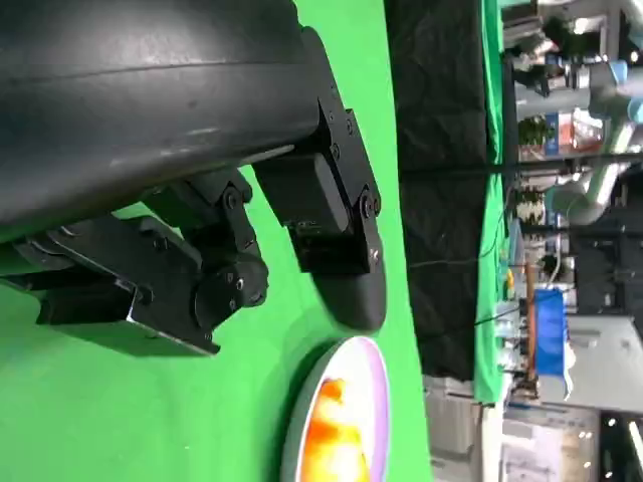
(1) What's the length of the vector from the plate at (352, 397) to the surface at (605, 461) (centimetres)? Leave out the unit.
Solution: 586.1
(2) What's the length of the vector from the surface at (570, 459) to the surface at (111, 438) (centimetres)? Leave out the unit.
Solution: 603.4
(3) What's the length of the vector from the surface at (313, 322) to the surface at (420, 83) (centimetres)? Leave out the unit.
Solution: 75.0
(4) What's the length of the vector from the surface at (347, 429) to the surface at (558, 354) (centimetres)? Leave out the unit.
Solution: 103.3
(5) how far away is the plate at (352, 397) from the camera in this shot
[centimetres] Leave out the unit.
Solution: 39.1
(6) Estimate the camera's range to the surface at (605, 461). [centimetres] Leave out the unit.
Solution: 461.1
